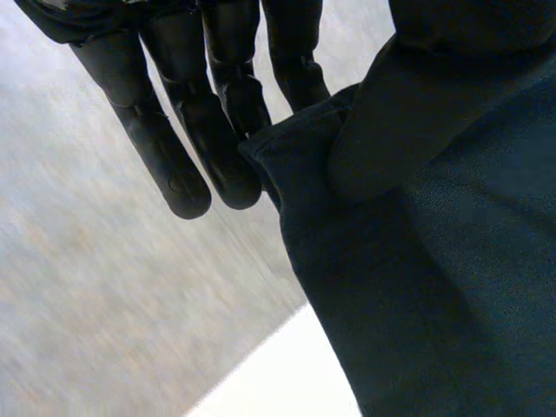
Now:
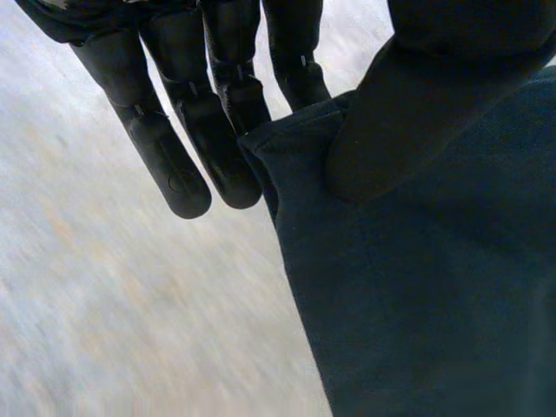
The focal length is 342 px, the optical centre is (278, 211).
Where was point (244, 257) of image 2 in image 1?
[145, 211]
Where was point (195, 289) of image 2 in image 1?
[101, 238]
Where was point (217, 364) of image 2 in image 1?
[123, 297]
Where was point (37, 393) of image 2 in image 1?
out of view
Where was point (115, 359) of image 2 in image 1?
[28, 298]
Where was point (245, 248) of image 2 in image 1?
[146, 204]
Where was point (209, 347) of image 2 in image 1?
[115, 284]
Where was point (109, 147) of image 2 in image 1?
[0, 99]
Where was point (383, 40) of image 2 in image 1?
hidden
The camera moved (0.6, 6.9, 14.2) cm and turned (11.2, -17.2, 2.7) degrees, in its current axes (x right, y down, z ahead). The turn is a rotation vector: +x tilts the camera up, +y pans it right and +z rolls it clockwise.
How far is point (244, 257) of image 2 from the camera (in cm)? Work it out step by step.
In image 1: (145, 211)
Lens distortion: small
With the camera's turn undone = (145, 211) rotated by (-11.2, 17.2, -2.7) degrees = (254, 281)
Disparity in y = 281 − 257 = 24 px
Pixels from centre = 281 − 211 = 70 px
Depth = (focal length × move down − pixels from centre × move ahead) ÷ disparity = (342 × 6.9 − 70 × 14.2) ÷ 24 = (2359.8 − 994) ÷ 24 = 1365.8 ÷ 24 = 56.9 cm
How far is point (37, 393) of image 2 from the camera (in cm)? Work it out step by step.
In image 1: out of view, so can't triangulate
Estimated depth ≈ 49.9 cm
